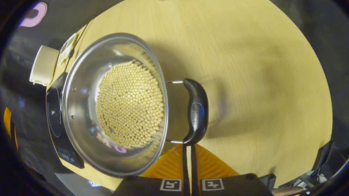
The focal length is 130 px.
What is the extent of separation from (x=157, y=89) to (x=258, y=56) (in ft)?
0.650

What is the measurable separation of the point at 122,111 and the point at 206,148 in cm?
17.9

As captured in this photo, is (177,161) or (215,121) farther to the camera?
(215,121)

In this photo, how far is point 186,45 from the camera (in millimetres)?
215

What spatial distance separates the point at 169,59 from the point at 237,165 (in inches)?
9.87

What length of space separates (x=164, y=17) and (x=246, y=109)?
0.942 feet

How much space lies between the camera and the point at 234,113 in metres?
0.179

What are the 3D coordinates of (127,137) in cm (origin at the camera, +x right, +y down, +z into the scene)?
(-9.6, 8.9, 23.0)

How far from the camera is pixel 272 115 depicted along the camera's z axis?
158 millimetres

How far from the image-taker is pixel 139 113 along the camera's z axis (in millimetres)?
227

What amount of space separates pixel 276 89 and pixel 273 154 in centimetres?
13.5

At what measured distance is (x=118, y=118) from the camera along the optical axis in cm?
24.1

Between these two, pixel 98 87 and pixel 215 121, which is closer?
pixel 215 121

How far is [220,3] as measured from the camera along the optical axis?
0.669ft

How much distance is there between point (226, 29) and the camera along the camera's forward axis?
195mm

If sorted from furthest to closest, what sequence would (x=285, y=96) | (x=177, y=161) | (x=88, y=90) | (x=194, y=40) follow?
(x=88, y=90), (x=194, y=40), (x=285, y=96), (x=177, y=161)

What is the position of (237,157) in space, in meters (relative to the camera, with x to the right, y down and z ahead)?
(0.104, 0.116, 0.169)

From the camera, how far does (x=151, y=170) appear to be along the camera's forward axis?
0.288 ft

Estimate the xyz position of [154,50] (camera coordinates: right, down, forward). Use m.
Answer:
(-0.043, -0.107, 0.234)

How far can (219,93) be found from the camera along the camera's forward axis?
189mm

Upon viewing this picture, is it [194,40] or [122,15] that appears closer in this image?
[194,40]

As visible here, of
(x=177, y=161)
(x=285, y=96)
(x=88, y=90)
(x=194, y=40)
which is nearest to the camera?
(x=177, y=161)

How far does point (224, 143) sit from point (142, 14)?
0.397 meters
